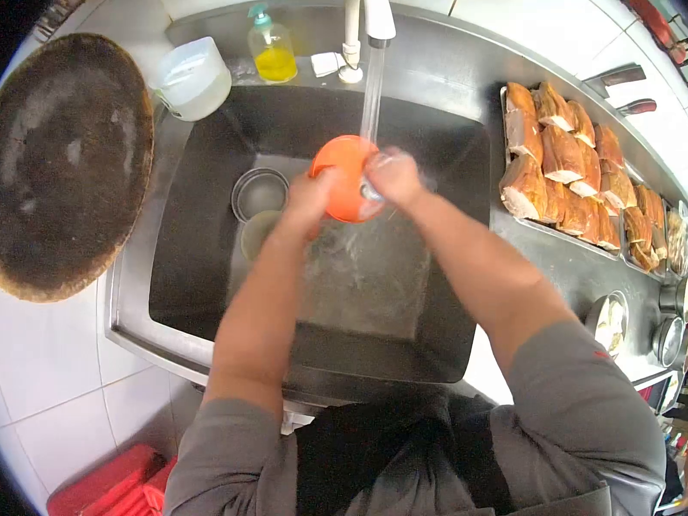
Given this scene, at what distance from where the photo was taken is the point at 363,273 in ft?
2.387

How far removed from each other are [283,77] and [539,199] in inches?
20.47

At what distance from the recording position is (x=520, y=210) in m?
0.338

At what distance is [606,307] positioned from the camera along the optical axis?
0.326m

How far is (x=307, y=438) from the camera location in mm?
337

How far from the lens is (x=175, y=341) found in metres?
0.394

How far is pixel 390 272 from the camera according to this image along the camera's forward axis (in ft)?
2.365

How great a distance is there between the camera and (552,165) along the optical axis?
34.2 cm

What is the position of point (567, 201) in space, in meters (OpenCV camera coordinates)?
(0.411, -0.110, 0.354)

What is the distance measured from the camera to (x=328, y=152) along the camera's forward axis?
37.4 cm

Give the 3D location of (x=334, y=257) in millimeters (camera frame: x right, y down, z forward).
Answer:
(-27, -1, 732)

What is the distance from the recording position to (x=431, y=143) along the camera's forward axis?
0.560 metres

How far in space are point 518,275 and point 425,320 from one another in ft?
1.624

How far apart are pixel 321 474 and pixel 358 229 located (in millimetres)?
592

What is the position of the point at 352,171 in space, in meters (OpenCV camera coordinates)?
(0.012, -0.137, 0.409)

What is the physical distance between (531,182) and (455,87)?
0.293 meters
